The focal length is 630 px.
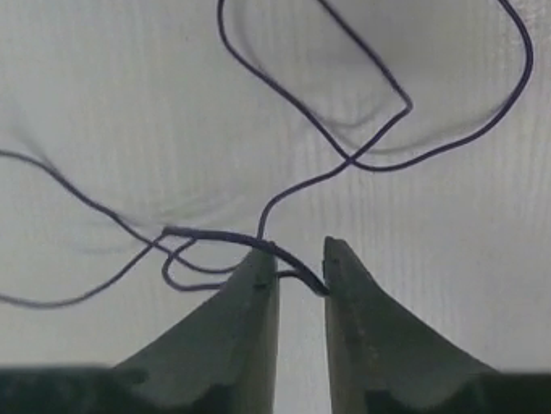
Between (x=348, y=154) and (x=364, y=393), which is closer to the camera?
(x=364, y=393)

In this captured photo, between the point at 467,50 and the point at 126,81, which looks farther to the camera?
the point at 126,81

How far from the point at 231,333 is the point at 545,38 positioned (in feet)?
0.471

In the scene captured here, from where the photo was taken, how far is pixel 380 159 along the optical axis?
0.212 m

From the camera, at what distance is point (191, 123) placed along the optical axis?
8.70 inches

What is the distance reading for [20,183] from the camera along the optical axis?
0.248 meters

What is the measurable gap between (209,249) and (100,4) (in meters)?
0.096

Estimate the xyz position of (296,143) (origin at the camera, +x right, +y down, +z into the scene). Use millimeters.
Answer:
(7, -22, 216)

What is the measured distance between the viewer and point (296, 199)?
0.226m

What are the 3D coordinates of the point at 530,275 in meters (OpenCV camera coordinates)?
(0.090, 0.024, 0.220)

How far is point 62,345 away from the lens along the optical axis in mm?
284

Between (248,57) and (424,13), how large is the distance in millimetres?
58

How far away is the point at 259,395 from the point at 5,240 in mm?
204

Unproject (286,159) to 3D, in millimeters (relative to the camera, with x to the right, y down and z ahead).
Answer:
(4, -17, 219)

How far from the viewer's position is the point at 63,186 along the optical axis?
24.5 centimetres

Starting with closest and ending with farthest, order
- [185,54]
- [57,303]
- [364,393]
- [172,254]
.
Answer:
[364,393] < [185,54] < [172,254] < [57,303]

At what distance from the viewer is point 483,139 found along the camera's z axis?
0.201 m

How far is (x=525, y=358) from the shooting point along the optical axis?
23.6 centimetres

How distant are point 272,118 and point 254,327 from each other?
5.09 inches

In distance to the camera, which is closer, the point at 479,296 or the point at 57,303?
the point at 479,296

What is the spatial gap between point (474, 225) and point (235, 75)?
0.317 ft

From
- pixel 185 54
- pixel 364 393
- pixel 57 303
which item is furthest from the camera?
pixel 57 303

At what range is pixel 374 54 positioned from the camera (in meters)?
0.196
